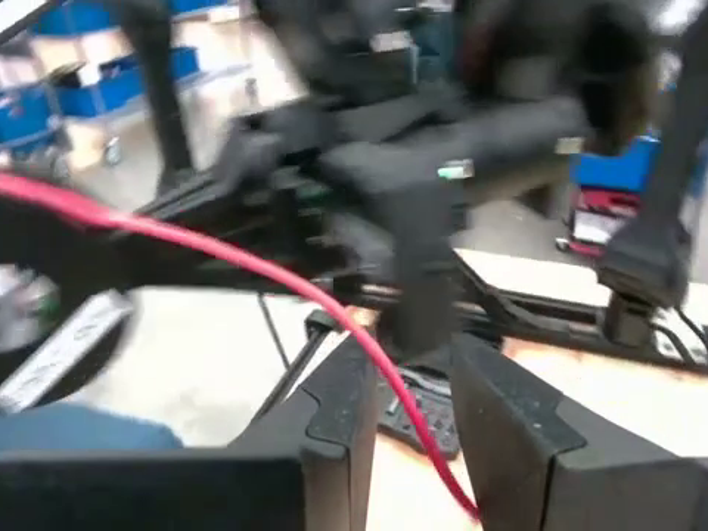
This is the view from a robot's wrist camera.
(1) Depth estimate for the spot at (151, 142), please.
Solution: 368.3 cm
(2) The spot at (400, 275) is less than 20 cm from camera, true? Yes or no?
Solution: yes
(3) Depth to the spot at (376, 31), please.
Solution: 15.4 cm
(4) What distance separates the spot at (201, 182) from the camera?
Solution: 16.8 cm
(5) Where along the depth axis is the spot at (478, 134), counting from the camera?
Solution: 18.5 cm
(6) does the spot at (70, 56) exceed 600 cm in distance from the camera
Yes or no?
Solution: no
(7) Calculate the distance from the spot at (70, 56) to the spot at (285, 164).
Solution: 388.7 cm
(8) Say the depth of the spot at (285, 164).
Solution: 15.9 cm
